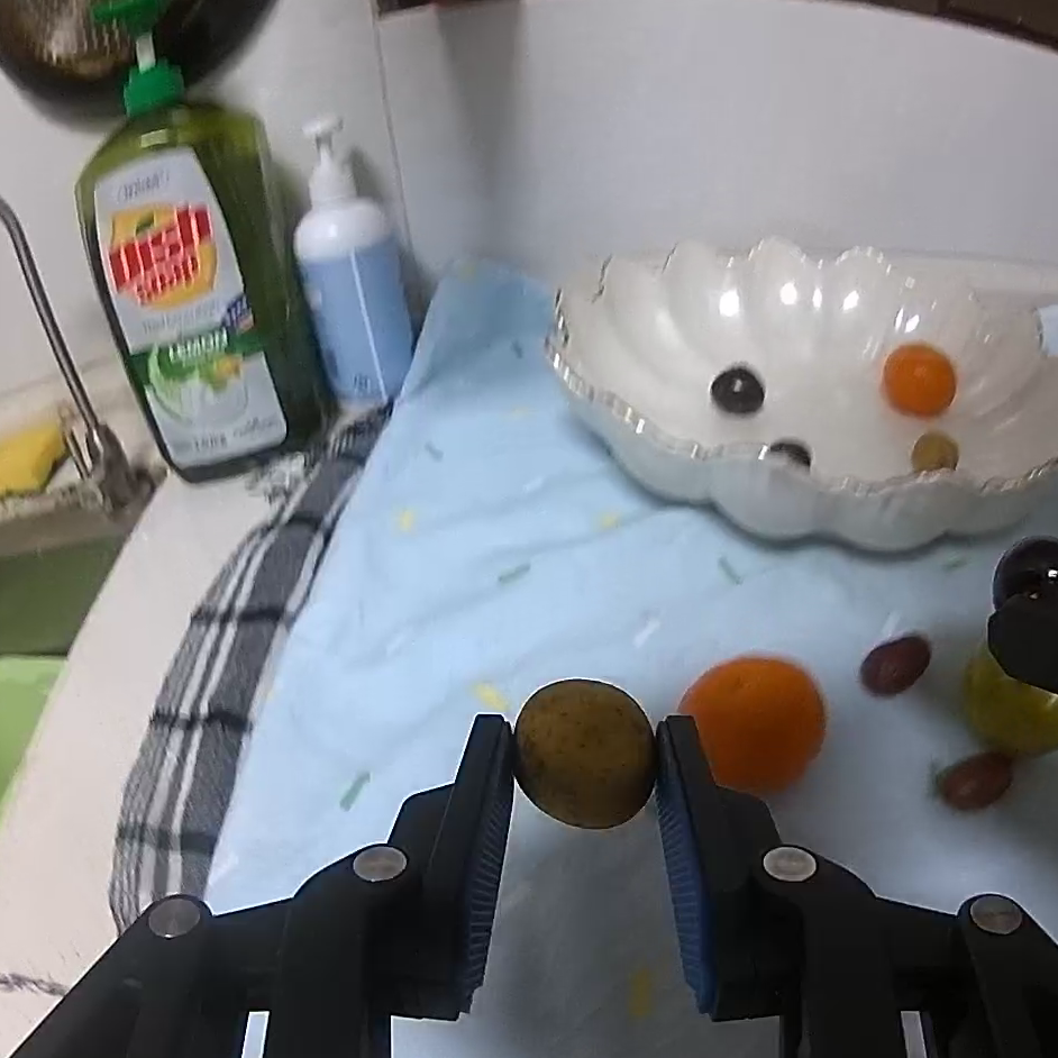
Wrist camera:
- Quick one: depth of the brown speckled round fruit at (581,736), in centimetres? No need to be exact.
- approximately 11 cm
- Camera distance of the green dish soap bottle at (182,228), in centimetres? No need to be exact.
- approximately 28 cm
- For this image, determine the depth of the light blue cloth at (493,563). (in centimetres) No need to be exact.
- approximately 29 cm
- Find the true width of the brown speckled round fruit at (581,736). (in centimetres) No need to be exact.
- approximately 2 cm
